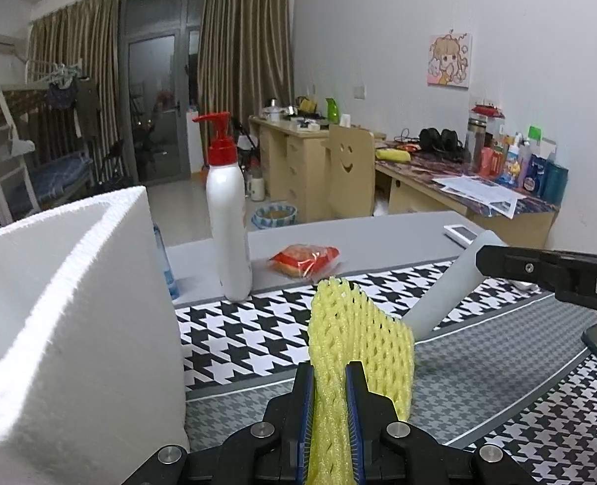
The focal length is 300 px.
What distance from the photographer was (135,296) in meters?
0.15

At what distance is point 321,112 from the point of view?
276.9 centimetres

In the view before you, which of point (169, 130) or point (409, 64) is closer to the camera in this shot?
point (409, 64)

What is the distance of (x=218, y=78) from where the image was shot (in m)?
3.13

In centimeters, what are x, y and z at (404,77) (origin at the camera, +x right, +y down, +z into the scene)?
(59.8, -102.5, 156.4)

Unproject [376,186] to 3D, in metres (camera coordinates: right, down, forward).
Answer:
(0.289, -0.216, 1.111)

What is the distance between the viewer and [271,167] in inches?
101.75

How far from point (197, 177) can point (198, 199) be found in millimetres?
831

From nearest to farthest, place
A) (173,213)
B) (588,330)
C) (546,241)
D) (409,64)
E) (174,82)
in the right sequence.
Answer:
1. (588,330)
2. (546,241)
3. (409,64)
4. (173,213)
5. (174,82)

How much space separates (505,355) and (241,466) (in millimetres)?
300

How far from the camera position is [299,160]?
1846mm

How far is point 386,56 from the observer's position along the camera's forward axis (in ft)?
5.51

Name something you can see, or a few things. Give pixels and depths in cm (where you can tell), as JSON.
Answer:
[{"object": "white foam box", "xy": [45, 314]}, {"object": "tube", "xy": [449, 289], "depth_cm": 17.1}, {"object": "yellow foam net sleeve", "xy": [359, 339]}]

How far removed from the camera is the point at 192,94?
128.98 inches

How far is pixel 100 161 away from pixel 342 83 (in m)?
2.80

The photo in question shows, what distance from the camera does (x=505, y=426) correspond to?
17.3 cm

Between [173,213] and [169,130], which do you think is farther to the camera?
[169,130]

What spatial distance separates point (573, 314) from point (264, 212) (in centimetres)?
168.0
